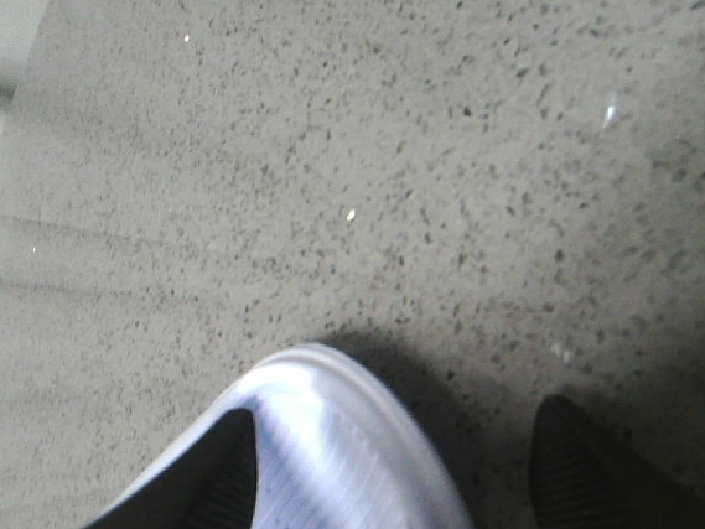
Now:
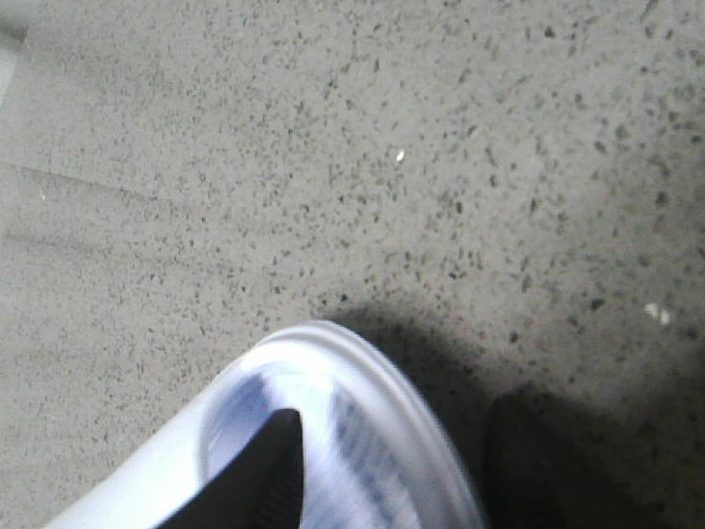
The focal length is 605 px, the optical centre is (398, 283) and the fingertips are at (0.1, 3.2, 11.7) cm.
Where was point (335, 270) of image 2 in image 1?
[299, 317]
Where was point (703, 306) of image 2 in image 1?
[595, 346]
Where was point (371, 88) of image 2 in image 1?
[324, 154]
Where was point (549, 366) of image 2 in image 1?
[479, 399]
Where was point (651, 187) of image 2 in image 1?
[551, 245]
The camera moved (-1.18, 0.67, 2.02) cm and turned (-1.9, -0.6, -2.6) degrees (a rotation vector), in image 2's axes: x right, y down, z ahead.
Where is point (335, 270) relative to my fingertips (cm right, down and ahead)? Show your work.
In image 1: (299, 317)
Lens distortion: small
Corrected for the turn = (299, 317) rotated by (1.9, 0.6, 2.6) degrees = (305, 293)
Shift in x = 305 - 335 = -30 px
Pixels from centre = 305 - 398 = -93 px
Depth = (focal length × move right - pixels from centre × move ahead) / shift = (605 × (-1.18) - (-93) × 2.02) / (-30) = (-713.9 - (-187.86)) / (-30) = -526.04 / (-30) = 17.5 cm
Right of the camera = (x - centre x) × depth / focal length = (335 - 398) × 17.5 / 605 = -1.8 cm
Down from the camera = (y - centre y) × depth / focal length = (270 - 283) × 17.5 / 605 = -0.4 cm
Offset = (right, down, depth) - fingertips = (-1.8, -0.4, 17.5) - (0.1, 3.2, 11.7) = (-1.9, -3.6, 5.8) cm
Between the fingers? no
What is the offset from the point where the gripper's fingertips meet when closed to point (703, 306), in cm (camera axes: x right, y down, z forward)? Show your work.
In image 1: (595, 346)
Lens distortion: small
Corrected for the turn = (595, 346) rotated by (1.9, 0.6, 2.6) degrees = (599, 335)
Shift in x = 599 - 703 = -104 px
Pixels from centre = 599 - 398 = 201 px
Depth = (focal length × move right - pixels from centre × move ahead) / shift = (605 × (-1.18) - 201 × 2.02) / (-104) = (-713.9 - 406.02) / (-104) = -1119.92 / (-104) = 10.8 cm
Right of the camera = (x - centre x) × depth / focal length = (703 - 398) × 10.8 / 605 = 5.4 cm
Down from the camera = (y - centre y) × depth / focal length = (306 - 283) × 10.8 / 605 = 0.4 cm
Offset = (right, down, depth) - fingertips = (5.4, 0.4, 10.8) - (0.1, 3.2, 11.7) = (5.3, -2.8, -0.9) cm
Between the fingers? no
